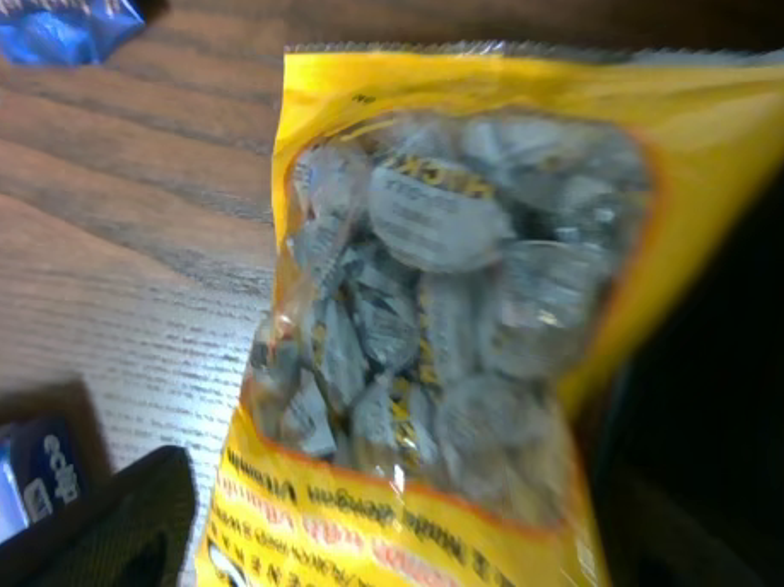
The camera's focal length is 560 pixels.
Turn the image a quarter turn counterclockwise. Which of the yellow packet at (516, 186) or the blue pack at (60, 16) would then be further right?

the yellow packet

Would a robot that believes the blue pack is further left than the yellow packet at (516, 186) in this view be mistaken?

no

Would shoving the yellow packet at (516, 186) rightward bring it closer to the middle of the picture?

no

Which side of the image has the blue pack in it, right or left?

left

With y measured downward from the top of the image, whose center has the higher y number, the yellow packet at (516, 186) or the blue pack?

the yellow packet

